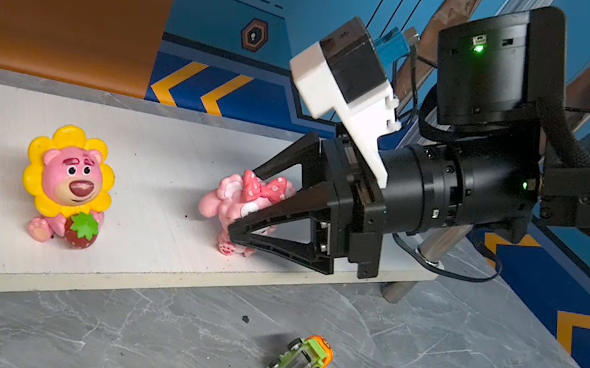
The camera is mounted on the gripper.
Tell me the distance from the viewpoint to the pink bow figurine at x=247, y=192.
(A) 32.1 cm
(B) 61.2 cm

(A)

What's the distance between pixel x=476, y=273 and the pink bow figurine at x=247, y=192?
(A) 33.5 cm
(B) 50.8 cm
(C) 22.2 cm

(B)

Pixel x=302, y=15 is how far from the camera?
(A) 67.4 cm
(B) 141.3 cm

(A)

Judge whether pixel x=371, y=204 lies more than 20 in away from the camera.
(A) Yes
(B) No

(B)

